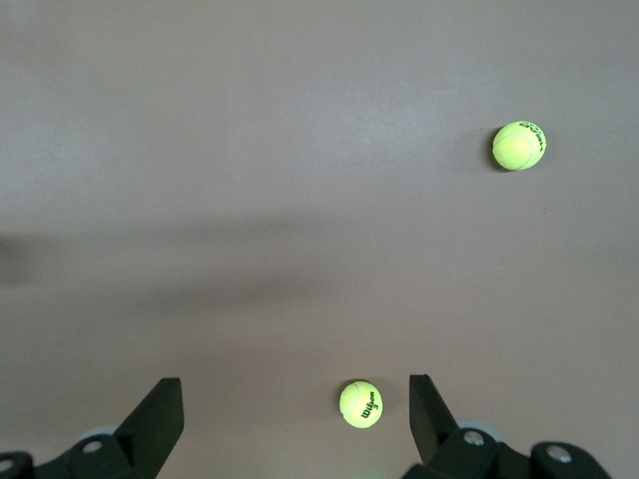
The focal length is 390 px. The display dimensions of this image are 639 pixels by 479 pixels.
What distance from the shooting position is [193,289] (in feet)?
2.03

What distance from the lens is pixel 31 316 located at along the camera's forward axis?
0.63 m

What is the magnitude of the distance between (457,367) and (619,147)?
41.9cm

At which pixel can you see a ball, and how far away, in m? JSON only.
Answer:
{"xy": [360, 404], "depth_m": 0.595}

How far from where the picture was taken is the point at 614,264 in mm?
604

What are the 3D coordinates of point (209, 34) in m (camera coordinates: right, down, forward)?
(-0.160, -0.293, 0.544)

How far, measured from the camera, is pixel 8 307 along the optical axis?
625mm

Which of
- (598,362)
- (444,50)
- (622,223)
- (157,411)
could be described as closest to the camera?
(157,411)

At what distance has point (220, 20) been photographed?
0.54 metres

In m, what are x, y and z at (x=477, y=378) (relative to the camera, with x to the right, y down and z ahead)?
(0.262, 0.231, 0.645)

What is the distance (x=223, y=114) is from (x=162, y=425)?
1.669 ft

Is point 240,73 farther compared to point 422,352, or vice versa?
point 422,352

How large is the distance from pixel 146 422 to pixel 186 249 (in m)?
0.51

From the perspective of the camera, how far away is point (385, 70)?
0.55m

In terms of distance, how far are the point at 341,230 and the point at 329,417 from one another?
32.8 centimetres

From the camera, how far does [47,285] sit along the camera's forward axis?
2.028ft

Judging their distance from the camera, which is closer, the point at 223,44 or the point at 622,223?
the point at 223,44

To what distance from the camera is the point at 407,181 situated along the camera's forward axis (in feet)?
1.91
